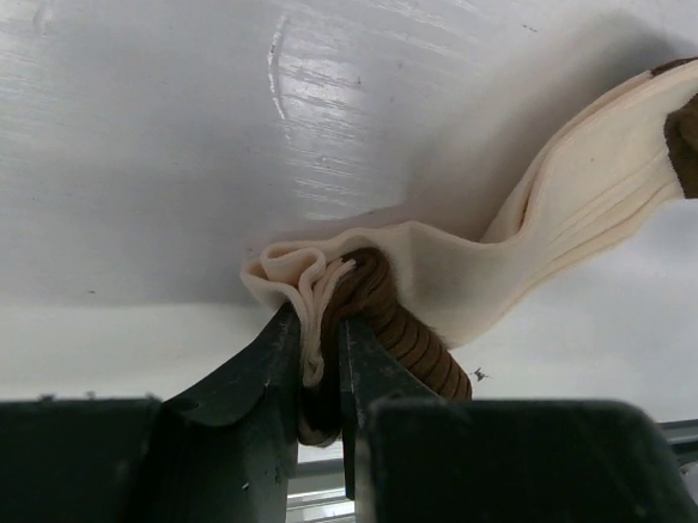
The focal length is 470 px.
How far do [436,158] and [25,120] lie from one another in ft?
0.33

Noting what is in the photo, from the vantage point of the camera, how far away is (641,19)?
125 millimetres

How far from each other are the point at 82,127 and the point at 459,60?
0.294ft

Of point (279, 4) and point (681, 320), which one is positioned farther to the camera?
point (681, 320)

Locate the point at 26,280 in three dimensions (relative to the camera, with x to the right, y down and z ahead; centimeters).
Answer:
(-8.5, 0.5, 12.0)

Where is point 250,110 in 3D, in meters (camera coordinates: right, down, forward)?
(-0.023, -0.035, 0.109)

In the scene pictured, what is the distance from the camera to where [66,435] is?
3.2cm

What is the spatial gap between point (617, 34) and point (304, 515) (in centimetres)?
28.8

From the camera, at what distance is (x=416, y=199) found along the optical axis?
14.3cm

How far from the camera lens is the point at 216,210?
0.408 feet

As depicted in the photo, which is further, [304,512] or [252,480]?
[304,512]

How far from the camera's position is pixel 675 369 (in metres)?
0.31

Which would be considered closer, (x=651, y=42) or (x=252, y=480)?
(x=252, y=480)

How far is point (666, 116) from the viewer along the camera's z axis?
13.5cm

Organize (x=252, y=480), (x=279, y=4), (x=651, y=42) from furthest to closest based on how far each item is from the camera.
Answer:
(x=651, y=42)
(x=279, y=4)
(x=252, y=480)

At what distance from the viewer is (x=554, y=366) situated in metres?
0.26

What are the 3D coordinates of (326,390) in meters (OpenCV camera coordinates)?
(-0.006, 0.035, 0.128)

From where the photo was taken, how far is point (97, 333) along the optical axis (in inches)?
5.51

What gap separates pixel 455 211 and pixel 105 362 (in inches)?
4.86

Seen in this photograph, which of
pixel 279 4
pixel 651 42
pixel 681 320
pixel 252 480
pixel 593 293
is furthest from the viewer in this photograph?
pixel 681 320

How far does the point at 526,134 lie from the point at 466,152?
0.02 meters

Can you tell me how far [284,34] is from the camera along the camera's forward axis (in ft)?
0.33

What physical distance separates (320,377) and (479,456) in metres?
0.10
